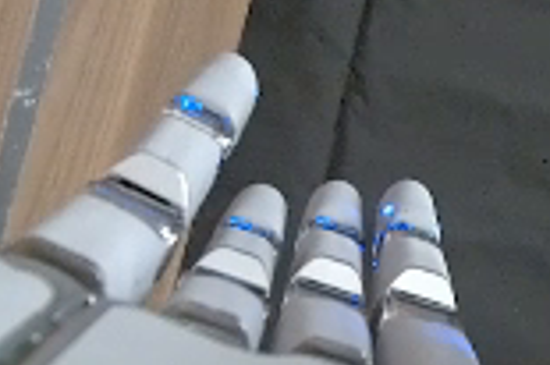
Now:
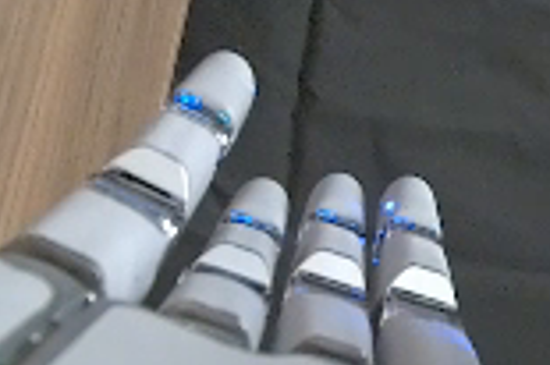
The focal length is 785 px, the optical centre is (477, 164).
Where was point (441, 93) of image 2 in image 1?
[464, 205]
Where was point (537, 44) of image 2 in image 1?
out of view
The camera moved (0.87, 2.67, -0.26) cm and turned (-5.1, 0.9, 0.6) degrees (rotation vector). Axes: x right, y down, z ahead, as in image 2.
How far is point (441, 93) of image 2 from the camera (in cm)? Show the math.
In image 1: (464, 205)
Lens distortion: small, but non-square pixels can throw off triangulation
Estimated depth: about 63.1 cm
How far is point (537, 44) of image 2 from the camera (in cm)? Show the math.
In image 1: out of view, so can't triangulate
Estimated depth: about 64.8 cm
